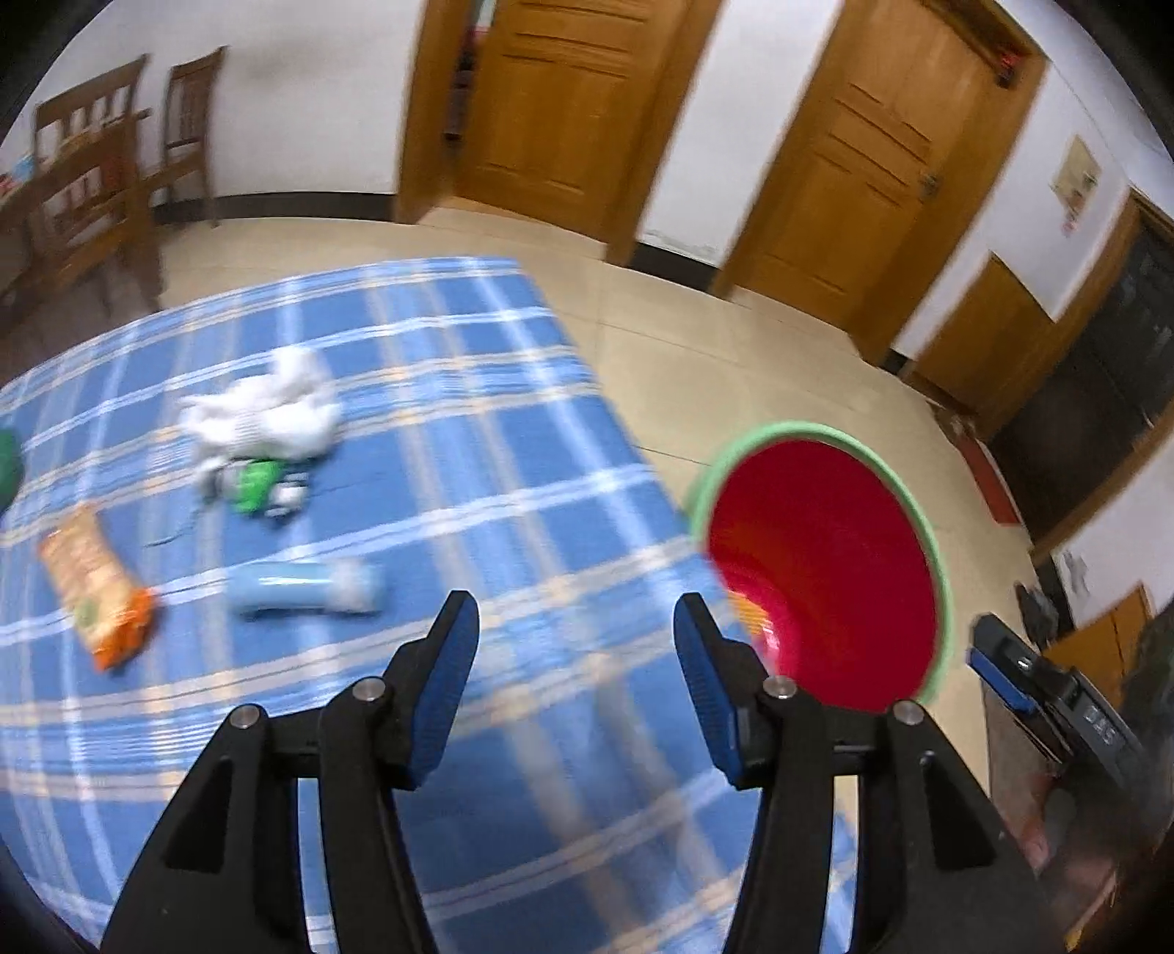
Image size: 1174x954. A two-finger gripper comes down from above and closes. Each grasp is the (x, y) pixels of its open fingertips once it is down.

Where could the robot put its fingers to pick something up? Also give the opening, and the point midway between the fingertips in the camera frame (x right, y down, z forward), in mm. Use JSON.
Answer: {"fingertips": [[297, 639], [304, 553]], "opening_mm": 38, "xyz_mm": [-113, 44, 151]}

